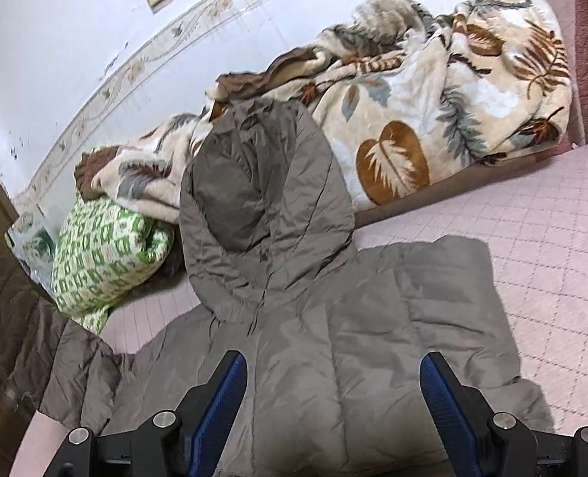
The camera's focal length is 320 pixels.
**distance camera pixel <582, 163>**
34.0 cm.

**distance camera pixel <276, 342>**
28.3 cm.

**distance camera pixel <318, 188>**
39.3 cm.

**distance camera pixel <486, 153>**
37.6 cm.

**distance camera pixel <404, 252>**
32.7 cm.

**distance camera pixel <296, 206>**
39.8 cm.

